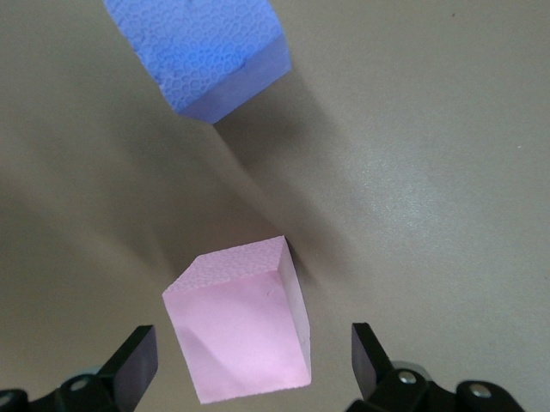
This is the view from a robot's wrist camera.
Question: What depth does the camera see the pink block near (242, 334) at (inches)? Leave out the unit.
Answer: 6.1

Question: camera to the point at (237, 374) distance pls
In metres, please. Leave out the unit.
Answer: 0.158

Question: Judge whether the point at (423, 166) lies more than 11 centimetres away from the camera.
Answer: yes

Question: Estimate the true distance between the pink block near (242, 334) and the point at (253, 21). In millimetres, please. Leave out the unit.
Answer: 135

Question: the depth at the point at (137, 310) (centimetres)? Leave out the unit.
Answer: 22.9

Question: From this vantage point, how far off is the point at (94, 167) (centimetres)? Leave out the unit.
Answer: 21.4

